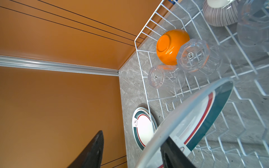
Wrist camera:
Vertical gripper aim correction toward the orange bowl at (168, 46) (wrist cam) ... up
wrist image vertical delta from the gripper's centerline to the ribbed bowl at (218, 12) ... up 4.7 inches
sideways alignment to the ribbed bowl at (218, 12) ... right 7.7 inches
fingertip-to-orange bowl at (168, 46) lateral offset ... right 4.8 inches
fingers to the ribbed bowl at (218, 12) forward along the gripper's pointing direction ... 7.3 inches
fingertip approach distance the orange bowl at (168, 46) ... 9.8 inches
